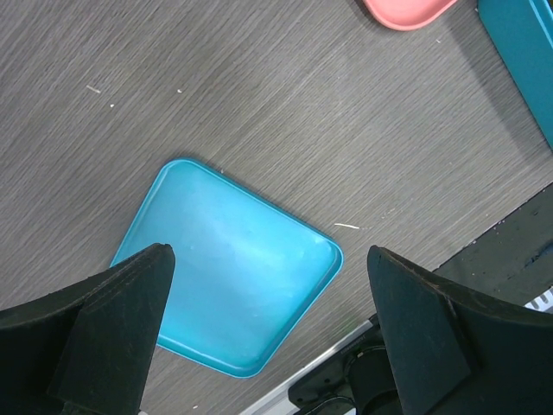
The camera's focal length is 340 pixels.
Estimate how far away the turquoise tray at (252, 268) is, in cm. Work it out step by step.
Actual size: about 18.5 cm
Edges: (131, 225), (296, 322)
Size in pixels = sqrt((296 - 131)^2 + (322 - 225)^2) = 191 px
Depth = focal length * actual size / size in pixels = 340 * 18.5 / 191 = 32.9 cm
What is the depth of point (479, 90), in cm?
27.9
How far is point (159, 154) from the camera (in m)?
0.285
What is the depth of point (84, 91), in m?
0.264
